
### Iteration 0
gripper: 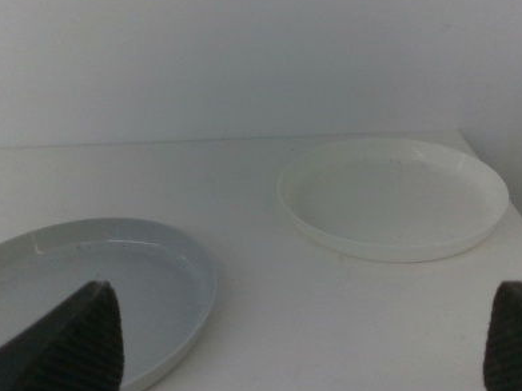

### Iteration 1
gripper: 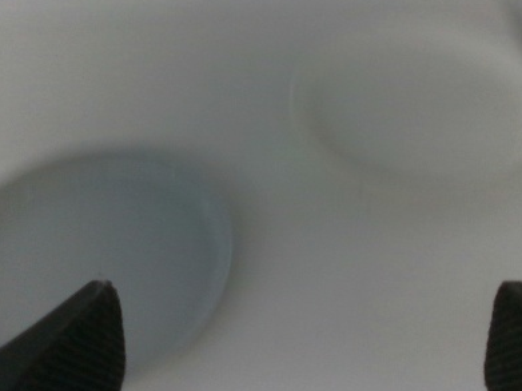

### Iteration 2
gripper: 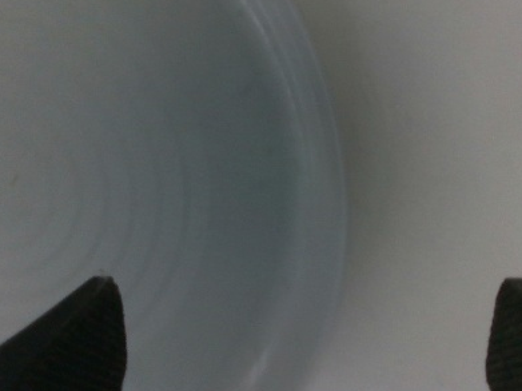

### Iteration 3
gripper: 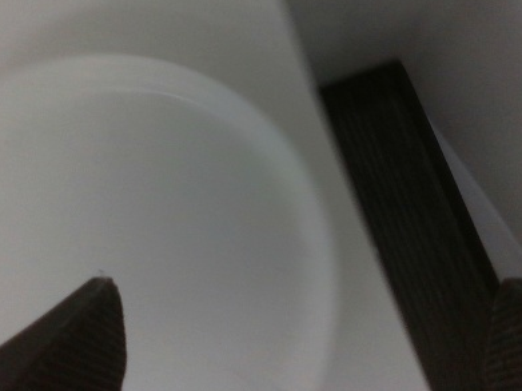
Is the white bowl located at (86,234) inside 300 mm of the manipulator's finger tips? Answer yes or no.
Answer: yes
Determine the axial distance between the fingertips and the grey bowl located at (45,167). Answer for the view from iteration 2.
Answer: 60 mm
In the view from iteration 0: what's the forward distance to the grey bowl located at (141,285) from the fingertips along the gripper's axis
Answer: 270 mm
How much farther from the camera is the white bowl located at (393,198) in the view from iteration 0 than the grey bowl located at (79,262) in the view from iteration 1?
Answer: 144 mm
